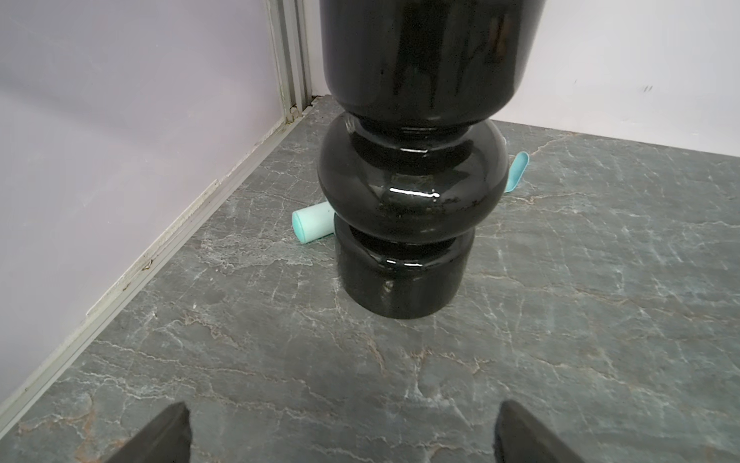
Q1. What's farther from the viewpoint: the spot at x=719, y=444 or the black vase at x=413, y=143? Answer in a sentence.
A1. Of the spot at x=719, y=444 and the black vase at x=413, y=143, the more distant from the viewpoint is the spot at x=719, y=444.

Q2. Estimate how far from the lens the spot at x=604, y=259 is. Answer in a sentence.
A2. The spot at x=604, y=259 has a depth from the camera of 270 millimeters.

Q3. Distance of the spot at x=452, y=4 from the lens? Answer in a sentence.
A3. The distance between the lens and the spot at x=452, y=4 is 119 millimeters.

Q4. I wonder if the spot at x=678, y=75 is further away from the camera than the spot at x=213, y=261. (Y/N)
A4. Y

